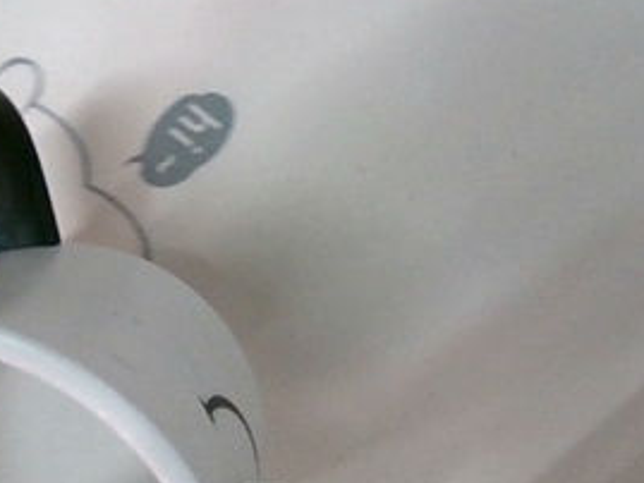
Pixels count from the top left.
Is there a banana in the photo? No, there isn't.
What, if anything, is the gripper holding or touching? No gripper can be clearly made out, so it isn't possible to tell whether it is holding or touching anything.
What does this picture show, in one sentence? It shows a close view of part of a rounded white object with a dark piece beside it, on a pale surface printed with grey line drawings and a speech bubble.
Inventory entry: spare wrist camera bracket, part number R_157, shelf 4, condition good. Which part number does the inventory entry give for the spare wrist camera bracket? The part number is R_157.
What's the depth to the point at pixel (x=530, y=39)? 8.8 inches.
